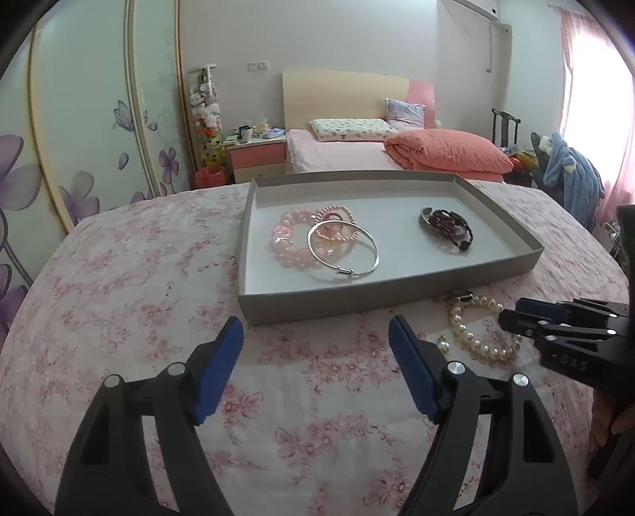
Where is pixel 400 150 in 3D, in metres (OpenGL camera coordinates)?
(0.499, 0.647, -1.298)

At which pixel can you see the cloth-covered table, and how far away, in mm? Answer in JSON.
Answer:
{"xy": [119, 286], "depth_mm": 200}

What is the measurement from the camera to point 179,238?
264 millimetres

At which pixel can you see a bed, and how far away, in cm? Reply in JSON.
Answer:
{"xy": [356, 154], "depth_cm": 142.1}

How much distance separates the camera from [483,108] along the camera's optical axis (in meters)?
1.969

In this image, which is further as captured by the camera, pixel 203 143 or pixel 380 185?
pixel 203 143

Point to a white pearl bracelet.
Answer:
[482, 331]

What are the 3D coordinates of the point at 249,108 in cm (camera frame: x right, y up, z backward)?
(-58.1, 130.5, -177.3)

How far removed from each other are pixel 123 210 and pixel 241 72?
193.1 centimetres

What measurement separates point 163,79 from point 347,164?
4.953 ft

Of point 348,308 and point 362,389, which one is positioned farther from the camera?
point 348,308

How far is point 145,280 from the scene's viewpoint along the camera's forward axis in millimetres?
208

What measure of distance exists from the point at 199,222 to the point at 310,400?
255 mm

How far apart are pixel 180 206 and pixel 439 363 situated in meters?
0.378

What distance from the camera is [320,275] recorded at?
0.213 meters

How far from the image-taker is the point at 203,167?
1909 mm

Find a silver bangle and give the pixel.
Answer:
[343, 250]

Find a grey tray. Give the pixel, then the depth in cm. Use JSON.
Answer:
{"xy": [356, 295], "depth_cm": 16.7}

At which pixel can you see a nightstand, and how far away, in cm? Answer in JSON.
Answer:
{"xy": [258, 159], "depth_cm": 177.0}

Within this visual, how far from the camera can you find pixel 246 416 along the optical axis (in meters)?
0.122

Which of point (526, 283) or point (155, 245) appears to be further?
point (155, 245)

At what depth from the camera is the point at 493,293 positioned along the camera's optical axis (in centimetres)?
19.1

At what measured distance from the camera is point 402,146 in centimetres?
125.9
